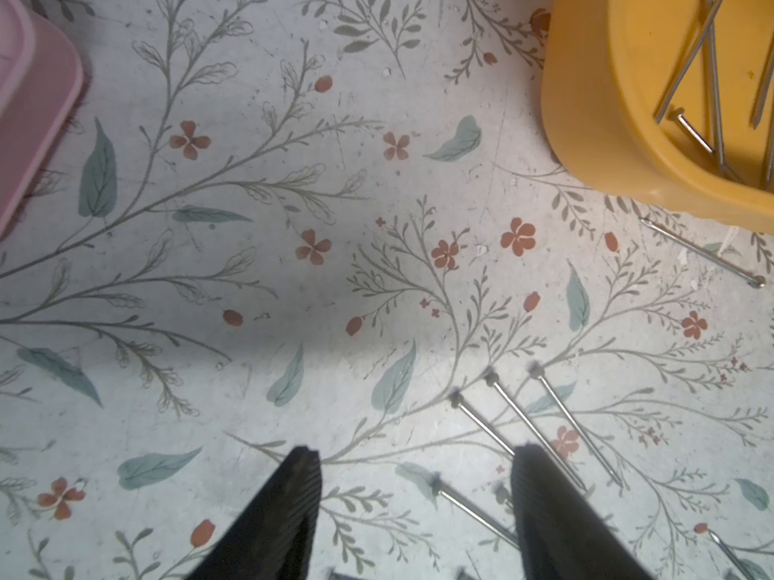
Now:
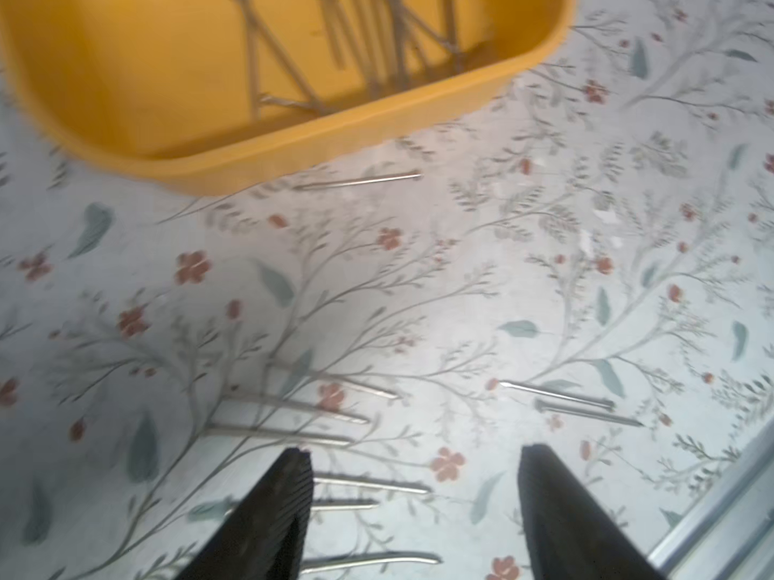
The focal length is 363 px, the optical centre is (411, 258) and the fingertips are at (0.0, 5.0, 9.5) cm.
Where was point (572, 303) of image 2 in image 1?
out of view
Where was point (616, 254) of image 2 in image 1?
out of view
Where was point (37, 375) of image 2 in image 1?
[348, 251]
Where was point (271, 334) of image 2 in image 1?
[548, 348]
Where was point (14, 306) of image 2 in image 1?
[362, 172]
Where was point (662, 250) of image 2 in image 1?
out of view
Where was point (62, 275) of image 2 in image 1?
[413, 170]
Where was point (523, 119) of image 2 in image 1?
out of view
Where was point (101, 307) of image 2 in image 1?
[429, 223]
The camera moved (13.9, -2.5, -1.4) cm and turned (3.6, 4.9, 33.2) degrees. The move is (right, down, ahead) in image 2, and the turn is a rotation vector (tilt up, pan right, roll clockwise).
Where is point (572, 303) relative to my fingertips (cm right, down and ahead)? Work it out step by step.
In image 1: out of view, so can't triangulate
Depth ≈ 23.0 cm
Right of the camera ≈ 10.2 cm
Down from the camera ≈ 2.7 cm
From the fingertips = (right, down, depth) − fingertips = (10.2, 2.7, 23.0) − (0.0, 5.0, 9.5) = (10.2, -2.3, 13.5) cm
Between the fingers? no
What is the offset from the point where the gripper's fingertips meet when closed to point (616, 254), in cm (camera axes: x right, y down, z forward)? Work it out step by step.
In image 1: out of view, so can't triangulate
Depth ≈ 24.2 cm
Right of the camera = (x − centre x) × depth ÷ focal length = (616 − 411) × 24.2 ÷ 363 = 13.7 cm
Down from the camera = (y − centre y) × depth ÷ focal length = (254 − 258) × 24.2 ÷ 363 = -0.3 cm
From the fingertips = (right, down, depth) − fingertips = (13.7, -0.3, 24.2) − (0.0, 5.0, 9.5) = (13.7, -5.3, 14.7) cm
Between the fingers? no
